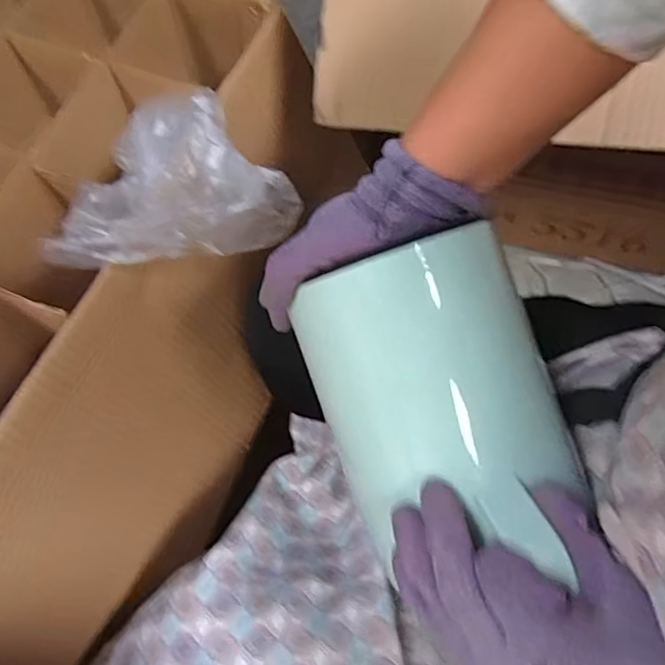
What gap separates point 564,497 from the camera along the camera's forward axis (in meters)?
0.30

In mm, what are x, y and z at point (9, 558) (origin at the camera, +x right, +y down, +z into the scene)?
(-217, 150, 368)

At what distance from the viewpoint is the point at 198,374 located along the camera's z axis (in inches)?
19.60

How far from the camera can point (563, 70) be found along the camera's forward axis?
0.878 ft

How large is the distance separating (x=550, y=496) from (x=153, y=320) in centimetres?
30.6

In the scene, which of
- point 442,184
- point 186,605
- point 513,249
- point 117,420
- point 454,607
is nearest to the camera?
point 454,607

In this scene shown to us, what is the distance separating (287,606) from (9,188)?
1.282 ft

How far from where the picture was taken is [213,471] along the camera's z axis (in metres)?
0.52

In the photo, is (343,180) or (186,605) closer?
(186,605)

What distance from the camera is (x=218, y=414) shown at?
20.61 inches

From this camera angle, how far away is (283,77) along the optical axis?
20.35 inches

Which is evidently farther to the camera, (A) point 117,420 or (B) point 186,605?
(A) point 117,420

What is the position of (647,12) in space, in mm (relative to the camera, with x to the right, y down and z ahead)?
(133, -138, 248)

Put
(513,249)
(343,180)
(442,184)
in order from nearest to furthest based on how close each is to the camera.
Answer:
1. (442,184)
2. (343,180)
3. (513,249)

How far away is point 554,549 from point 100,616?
1.118ft

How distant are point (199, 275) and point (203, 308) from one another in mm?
34

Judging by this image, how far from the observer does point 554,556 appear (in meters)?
0.28

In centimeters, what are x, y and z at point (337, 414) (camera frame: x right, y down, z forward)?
(0.2, 5.1, 36.4)

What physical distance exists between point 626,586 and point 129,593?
36.8cm

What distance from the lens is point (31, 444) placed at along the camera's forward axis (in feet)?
1.21

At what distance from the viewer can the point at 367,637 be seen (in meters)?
0.38

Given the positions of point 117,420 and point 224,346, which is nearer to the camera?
point 117,420

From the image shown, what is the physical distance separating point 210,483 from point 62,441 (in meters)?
0.17
